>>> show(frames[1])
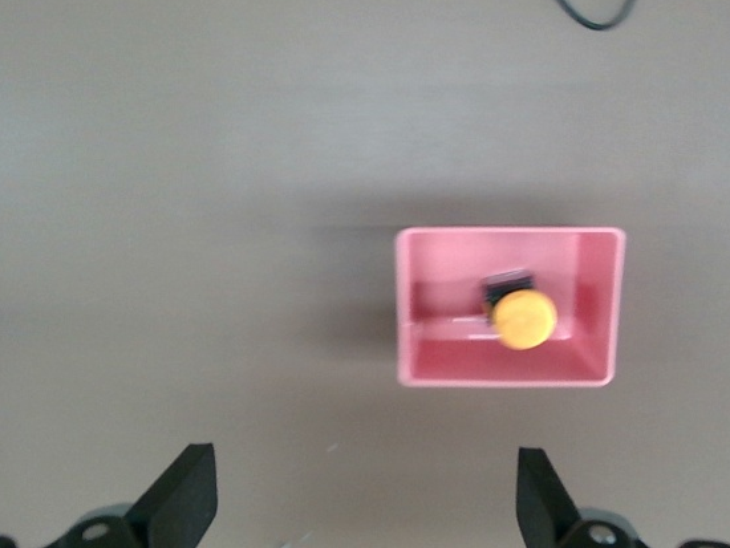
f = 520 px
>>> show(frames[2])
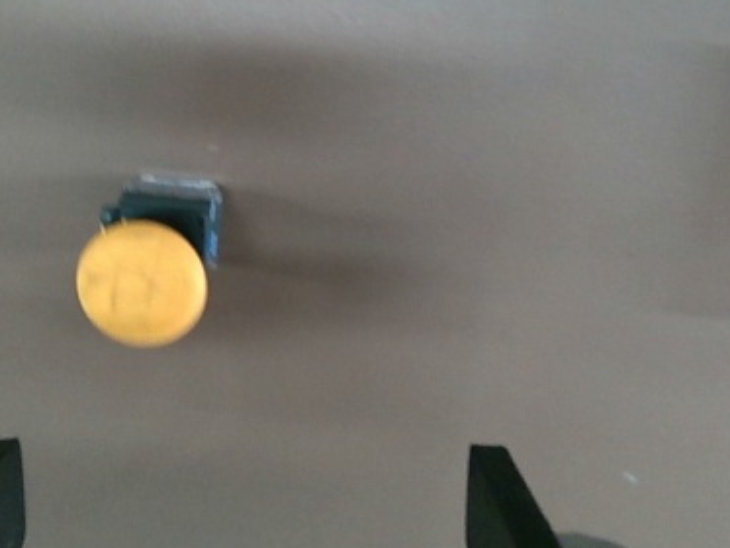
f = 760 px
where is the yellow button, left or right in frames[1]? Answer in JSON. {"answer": "right"}
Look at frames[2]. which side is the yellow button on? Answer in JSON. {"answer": "left"}
